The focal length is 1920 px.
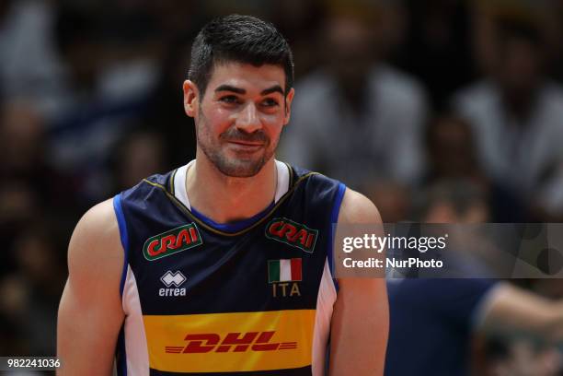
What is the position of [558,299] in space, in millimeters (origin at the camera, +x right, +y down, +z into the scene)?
(1421, 568, 9828)

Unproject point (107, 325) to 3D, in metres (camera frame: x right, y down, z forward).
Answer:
(-0.62, 0.49, 6.86)

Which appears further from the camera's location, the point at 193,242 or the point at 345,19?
the point at 345,19

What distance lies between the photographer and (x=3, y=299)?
13.6 metres

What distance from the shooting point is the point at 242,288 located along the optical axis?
270 inches

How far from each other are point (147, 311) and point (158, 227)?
1.07 ft

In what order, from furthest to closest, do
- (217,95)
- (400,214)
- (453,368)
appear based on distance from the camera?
(400,214) → (453,368) → (217,95)

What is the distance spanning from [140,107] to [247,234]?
30.4 ft

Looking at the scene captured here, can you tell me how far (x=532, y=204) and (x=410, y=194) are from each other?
174 cm

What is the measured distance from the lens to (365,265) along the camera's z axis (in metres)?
6.96

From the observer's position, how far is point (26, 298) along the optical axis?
518 inches

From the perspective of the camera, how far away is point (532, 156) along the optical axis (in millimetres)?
15828

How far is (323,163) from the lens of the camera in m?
15.3

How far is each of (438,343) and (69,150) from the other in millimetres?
7194

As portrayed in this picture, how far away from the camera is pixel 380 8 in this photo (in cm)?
1698

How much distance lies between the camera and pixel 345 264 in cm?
693

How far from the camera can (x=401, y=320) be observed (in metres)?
9.70

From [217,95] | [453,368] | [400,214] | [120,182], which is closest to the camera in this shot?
[217,95]

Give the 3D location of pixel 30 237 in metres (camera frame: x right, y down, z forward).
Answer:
(-1.82, 0.36, 13.94)

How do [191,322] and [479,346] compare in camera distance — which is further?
[479,346]

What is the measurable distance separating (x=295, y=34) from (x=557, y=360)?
6.70m

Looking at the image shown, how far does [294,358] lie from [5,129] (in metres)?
9.04

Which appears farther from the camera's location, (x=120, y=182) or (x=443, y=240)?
(x=120, y=182)
